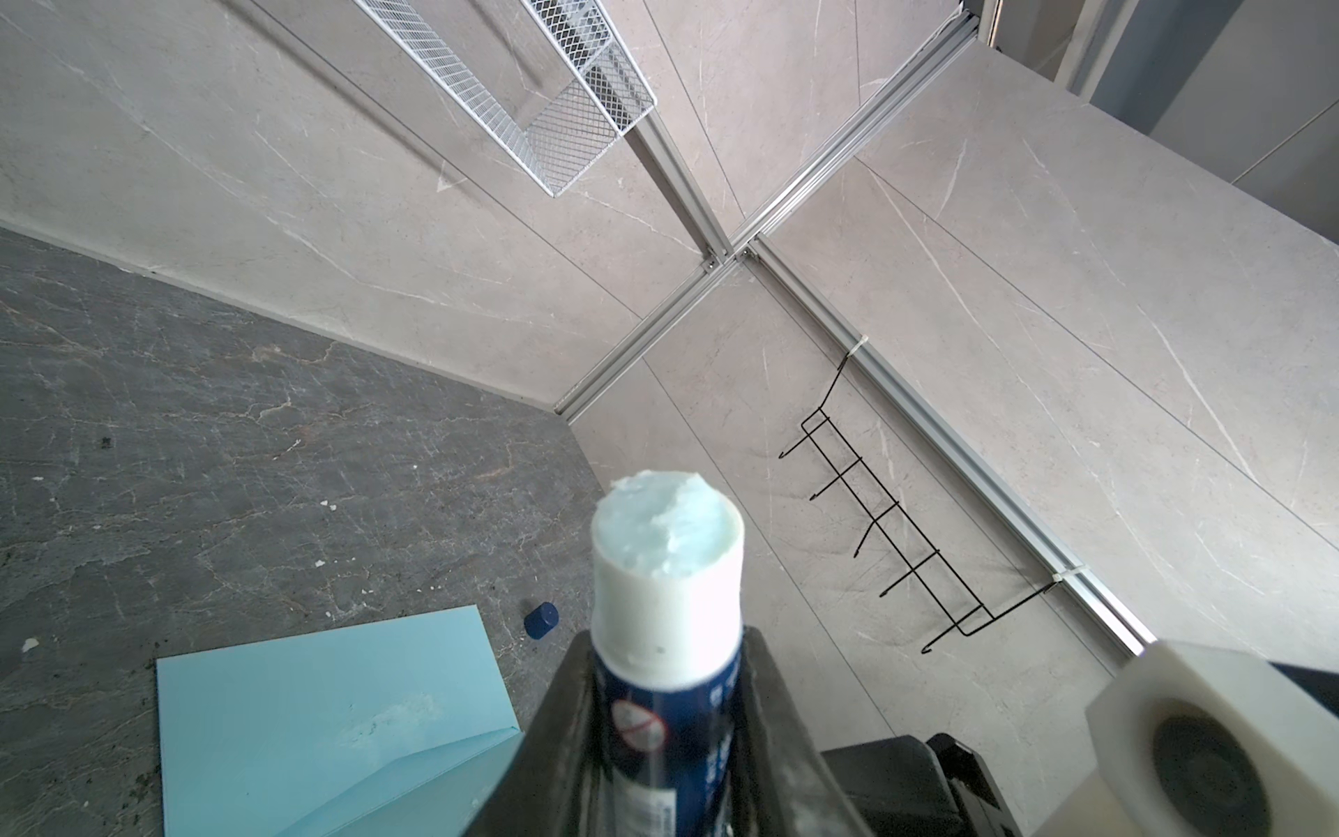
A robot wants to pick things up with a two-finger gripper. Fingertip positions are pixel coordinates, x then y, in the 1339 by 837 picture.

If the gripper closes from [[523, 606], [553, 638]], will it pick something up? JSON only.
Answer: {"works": true}

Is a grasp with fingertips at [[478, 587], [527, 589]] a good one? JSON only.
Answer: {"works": false, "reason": "misses"}

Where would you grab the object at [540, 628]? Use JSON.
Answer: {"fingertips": [[526, 604], [550, 643]]}

